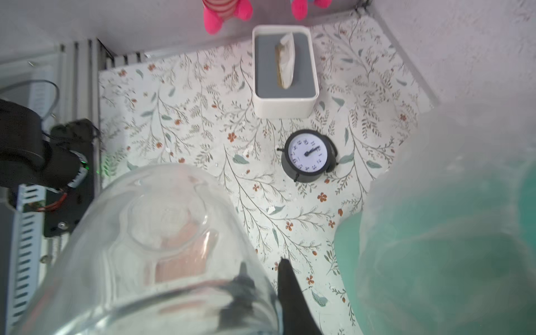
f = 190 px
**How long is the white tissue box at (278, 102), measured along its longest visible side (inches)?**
7.5

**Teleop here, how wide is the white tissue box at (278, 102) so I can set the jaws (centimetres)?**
12.6

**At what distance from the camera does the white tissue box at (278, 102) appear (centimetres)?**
34.9

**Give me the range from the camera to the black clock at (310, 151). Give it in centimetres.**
34.5

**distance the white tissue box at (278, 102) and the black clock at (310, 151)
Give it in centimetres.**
10.3

